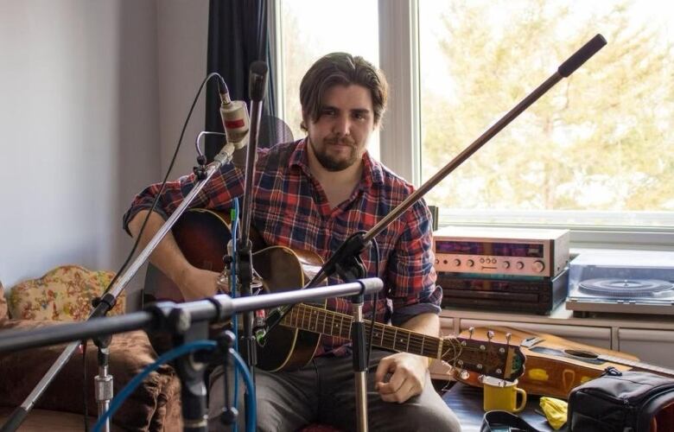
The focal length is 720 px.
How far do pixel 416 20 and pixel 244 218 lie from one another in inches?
80.0

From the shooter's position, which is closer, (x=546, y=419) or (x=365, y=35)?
(x=546, y=419)

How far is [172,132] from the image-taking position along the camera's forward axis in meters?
3.31

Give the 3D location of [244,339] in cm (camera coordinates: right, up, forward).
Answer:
(-15, -20, 119)

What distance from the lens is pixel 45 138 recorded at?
2.63 metres

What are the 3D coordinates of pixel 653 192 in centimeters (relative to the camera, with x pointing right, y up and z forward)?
(118, 9, 266)

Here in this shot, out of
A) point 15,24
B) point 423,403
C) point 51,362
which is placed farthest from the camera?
point 15,24

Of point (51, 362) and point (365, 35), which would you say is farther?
point (365, 35)

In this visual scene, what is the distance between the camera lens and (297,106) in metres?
3.23

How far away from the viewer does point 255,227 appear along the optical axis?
2.00 metres

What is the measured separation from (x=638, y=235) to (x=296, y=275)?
1511 millimetres

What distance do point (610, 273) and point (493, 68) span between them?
0.95 m

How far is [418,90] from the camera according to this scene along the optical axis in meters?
3.00

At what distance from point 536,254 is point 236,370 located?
141 cm

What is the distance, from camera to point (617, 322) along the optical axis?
2229mm

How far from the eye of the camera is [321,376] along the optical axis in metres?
1.82

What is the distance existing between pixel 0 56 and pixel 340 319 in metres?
1.54

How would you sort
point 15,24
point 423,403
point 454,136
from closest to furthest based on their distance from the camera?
1. point 423,403
2. point 15,24
3. point 454,136

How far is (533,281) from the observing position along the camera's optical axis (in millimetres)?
2363

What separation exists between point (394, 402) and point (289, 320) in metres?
0.32

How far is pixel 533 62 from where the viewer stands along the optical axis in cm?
276

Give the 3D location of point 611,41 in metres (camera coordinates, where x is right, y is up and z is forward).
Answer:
(1.01, 0.64, 2.65)

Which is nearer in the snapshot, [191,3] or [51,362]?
[51,362]
